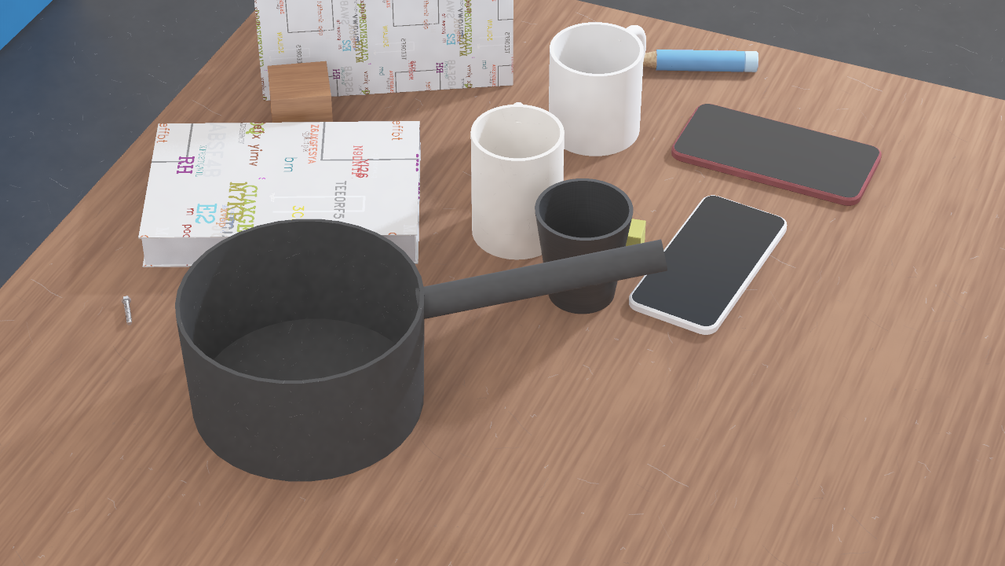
How far away from the viewer does the phone near (709, 265) sit? A rough figure will do. 1.6 m
In this picture, how far from the camera is the cube near (300, 93)? A rough figure will do. 1.7 m
the depth at the cup near (582, 219)? A rough figure will do. 1.6 m
The cube near (300, 93) from the cup near (582, 219), distance? A rough figure will do. 0.3 m
